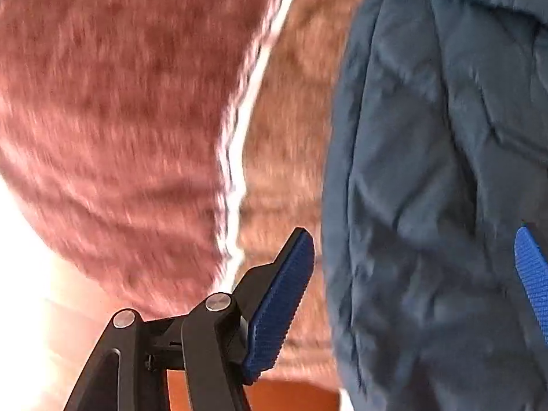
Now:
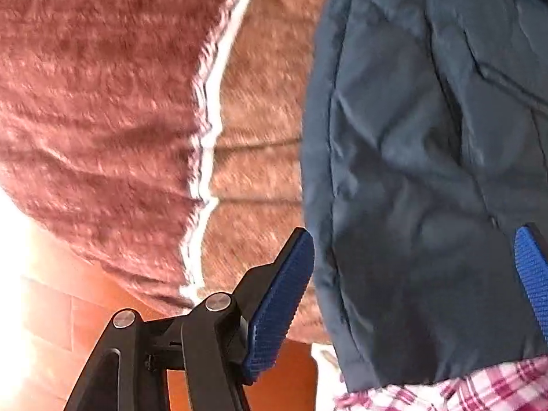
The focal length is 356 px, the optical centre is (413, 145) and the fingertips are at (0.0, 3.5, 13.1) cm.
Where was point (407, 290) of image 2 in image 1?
[418, 361]
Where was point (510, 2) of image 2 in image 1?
[528, 52]
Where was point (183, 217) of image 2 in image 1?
[212, 268]
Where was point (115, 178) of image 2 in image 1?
[144, 228]
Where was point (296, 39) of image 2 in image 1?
[315, 104]
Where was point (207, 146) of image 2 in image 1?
[232, 207]
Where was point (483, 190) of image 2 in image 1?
[495, 262]
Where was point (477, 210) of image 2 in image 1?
[488, 281]
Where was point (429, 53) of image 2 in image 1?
[445, 118]
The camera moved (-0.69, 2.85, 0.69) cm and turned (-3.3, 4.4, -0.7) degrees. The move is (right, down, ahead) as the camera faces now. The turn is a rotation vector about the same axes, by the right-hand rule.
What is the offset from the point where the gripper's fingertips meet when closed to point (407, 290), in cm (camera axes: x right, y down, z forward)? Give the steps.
Match in image 1: (418, 361)
Lens distortion: too large to triangulate
Depth: about 13.8 cm
Right of the camera: about -0.3 cm
Down from the camera: about 6.0 cm
Offset = (right, down, depth) - fingertips = (-0.3, 6.0, 13.8) - (0.0, 3.5, 13.1) = (-0.3, 2.5, 0.7) cm
Between the fingers? no
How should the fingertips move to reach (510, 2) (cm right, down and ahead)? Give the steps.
Match in image 1: (528, 52)
Lens distortion: too large to triangulate
Depth: about 29.5 cm
Right of the camera: about 8.7 cm
Down from the camera: about -12.9 cm
Offset = (right, down, depth) - fingertips = (8.7, -12.9, 29.5) - (0.0, 3.5, 13.1) = (8.7, -16.4, 16.4) cm
Between the fingers? no
